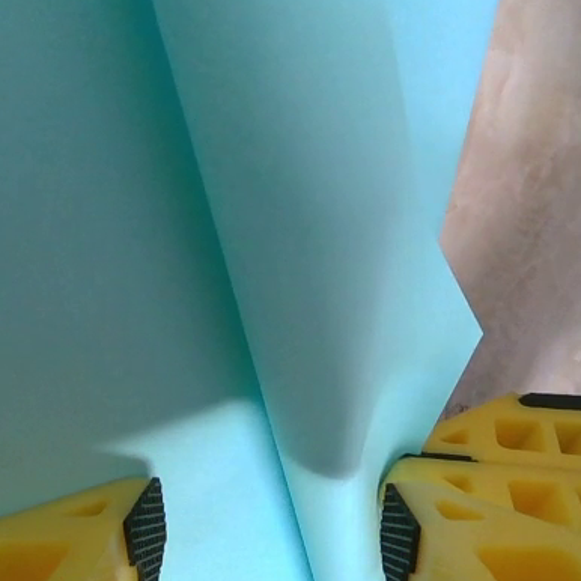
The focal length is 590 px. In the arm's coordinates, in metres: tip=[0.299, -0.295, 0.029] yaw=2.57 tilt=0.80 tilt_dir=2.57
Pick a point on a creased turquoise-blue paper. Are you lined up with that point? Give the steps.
Creased turquoise-blue paper: pixel (309, 83)
Going straight down, the gripper lands at: (216, 466)
Gap right in the picture ≈ 0.009 m
Gap up in the picture ≈ 0.063 m
Picture right, in the arm's axes = (cos(yaw), sin(yaw)) = (cos(2.57), sin(2.57)) = (-0.841, 0.541)
Picture up, in the arm's axes = (-sin(yaw), cos(yaw)) = (-0.541, -0.841)
Move = gap right * picture right + gap up * picture up = 0.009 * (-0.841, 0.541) + 0.063 * (-0.541, -0.841) = (-0.042, -0.048) m
Target = tip + move = (0.299, -0.295) + (-0.042, -0.048) = (0.257, -0.343) m
Distance to move = sqrt((-0.042)^2 + (-0.048)^2) = 0.064 m
Lined up (within 0.02 m)? 0.064 >= 0.02, so no
